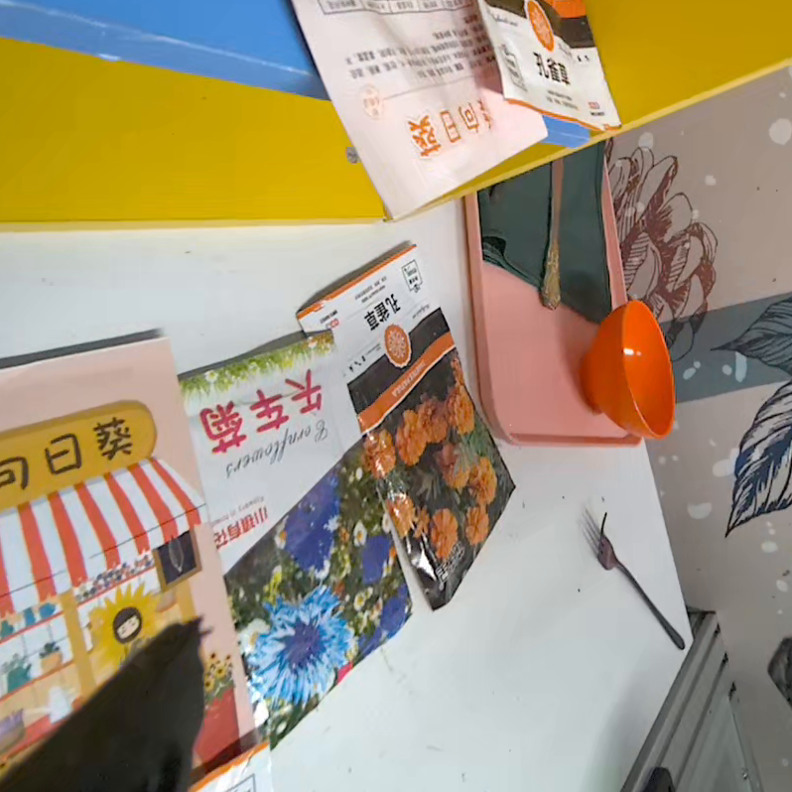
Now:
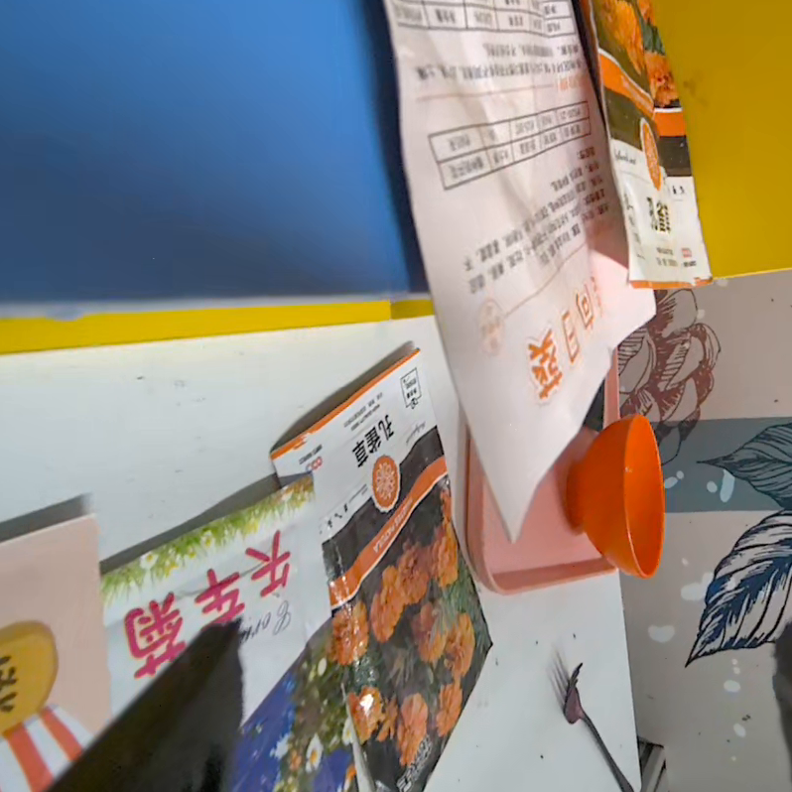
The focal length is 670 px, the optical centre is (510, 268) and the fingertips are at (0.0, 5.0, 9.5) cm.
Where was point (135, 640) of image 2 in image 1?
[209, 428]
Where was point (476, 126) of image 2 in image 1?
out of view
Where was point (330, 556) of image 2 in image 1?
[354, 393]
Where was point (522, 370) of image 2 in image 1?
[403, 135]
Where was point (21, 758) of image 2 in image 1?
[141, 485]
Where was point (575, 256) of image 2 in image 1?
[458, 83]
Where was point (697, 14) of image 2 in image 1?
out of view
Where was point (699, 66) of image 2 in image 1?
out of view
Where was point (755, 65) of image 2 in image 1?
out of view
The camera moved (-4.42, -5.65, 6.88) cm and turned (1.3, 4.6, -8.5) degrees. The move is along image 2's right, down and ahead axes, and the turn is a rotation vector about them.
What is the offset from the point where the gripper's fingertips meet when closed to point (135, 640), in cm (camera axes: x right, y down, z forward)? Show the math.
Match in image 1: (209, 428)
Lens distortion: small
With the camera's turn undone = (209, 428) rotated by (-1.3, -4.6, 8.5) degrees = (117, 399)
Shift in y = 399 − 640 = -241 px
Pixels from centre = 399 − 268 = 131 px
Depth = (focal length × move down − pixels from centre × move ahead) ÷ shift = (670 × (-5.65) − 131 × 6.88) ÷ (-241) = (-3785.5 − 901.28) ÷ (-241) = -4686.78 ÷ (-241) = 19.4 cm
Right of the camera ≈ -10.8 cm
Down from the camera ≈ 10.1 cm
Offset = (right, down, depth) − fingertips = (-10.8, 10.1, 19.4) − (0.0, 5.0, 9.5) = (-10.8, 5.1, 9.9) cm
Is that point where the fingertips would close? no
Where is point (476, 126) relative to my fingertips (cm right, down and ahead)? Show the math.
Match in image 1: out of view, so can't triangulate
Estimated depth ≈ 12.3 cm
Right of the camera ≈ -0.6 cm
Down from the camera ≈ -2.4 cm
Offset = (right, down, depth) − fingertips = (-0.6, -2.4, 12.3) − (0.0, 5.0, 9.5) = (-0.6, -7.4, 2.8) cm
Is that point where the fingertips would close? no
